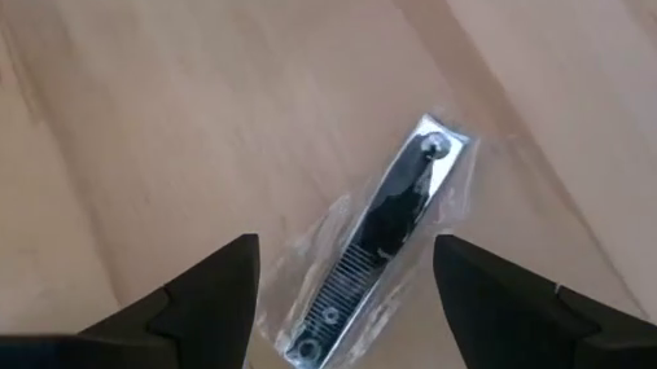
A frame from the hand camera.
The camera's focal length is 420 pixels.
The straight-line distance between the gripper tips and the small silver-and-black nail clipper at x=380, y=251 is 1.3 centimeters.
